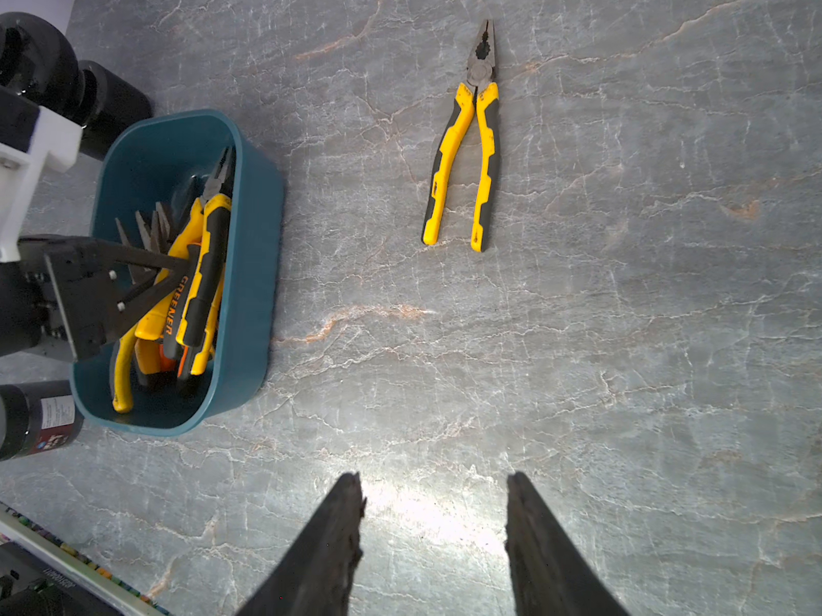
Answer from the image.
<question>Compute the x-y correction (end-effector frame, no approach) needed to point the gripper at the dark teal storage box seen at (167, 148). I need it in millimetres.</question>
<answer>Left: 249mm / up: 61mm.</answer>
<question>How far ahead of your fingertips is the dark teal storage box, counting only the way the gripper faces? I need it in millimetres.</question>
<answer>285mm.</answer>
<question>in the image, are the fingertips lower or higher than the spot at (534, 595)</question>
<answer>Higher.</answer>
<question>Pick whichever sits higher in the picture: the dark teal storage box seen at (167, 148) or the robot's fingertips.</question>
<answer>The dark teal storage box seen at (167, 148).</answer>
